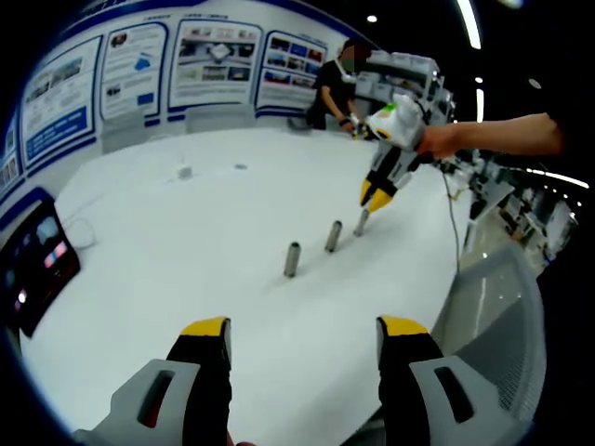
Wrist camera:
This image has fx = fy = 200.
Operator: Guess how far the spot at (x=366, y=342) is from the lens. In meters, please. Tell me briefly.
Robot: 0.204 m.
Operator: What's the depth to the spot at (x=152, y=322), in meters? Answer in a sentence.
Robot: Its depth is about 0.166 m.
Operator: So how far away from us is the spot at (x=299, y=64) in this picture, in meters? Tell me briefly.
Robot: Roughly 1.895 m from the viewpoint.
Operator: checking depth order, the spot at (x=310, y=77) or the spot at (x=160, y=96) nearer the camera? Answer in a sentence.
Robot: The spot at (x=160, y=96) is in front.
Operator: Please tell me the depth of the spot at (x=238, y=172) as seen from the camera. In meters, please. Tell me briefly.
Robot: About 0.512 m from the camera.
Operator: In three-dimensional space, how far apart are the spot at (x=384, y=259) and the spot at (x=152, y=322), in meters? Answer in a sentence.
Robot: I get 0.373 m.
Operator: What's the depth to the spot at (x=384, y=259), in meters? Answer in a sentence.
Robot: It's roughly 0.332 m from the lens.
